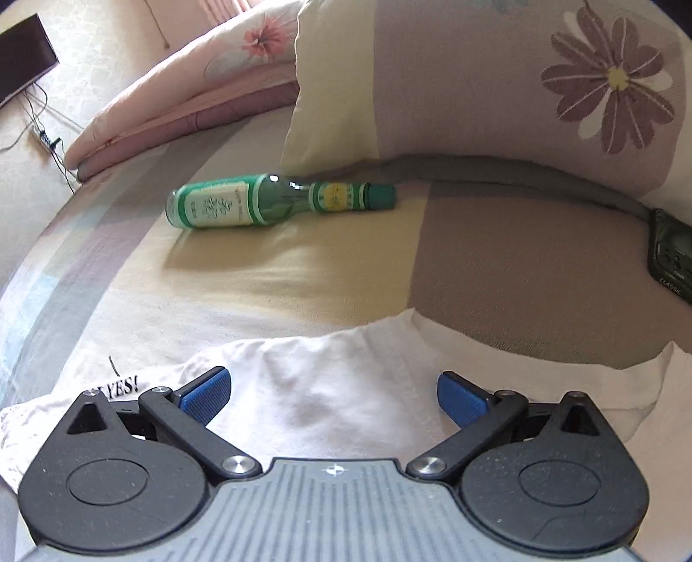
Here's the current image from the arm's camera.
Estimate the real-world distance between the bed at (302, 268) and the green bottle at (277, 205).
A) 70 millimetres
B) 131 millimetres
A)

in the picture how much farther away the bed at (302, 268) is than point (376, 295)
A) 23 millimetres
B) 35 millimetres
B)

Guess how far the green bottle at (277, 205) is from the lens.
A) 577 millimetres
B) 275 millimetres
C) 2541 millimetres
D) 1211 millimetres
B)

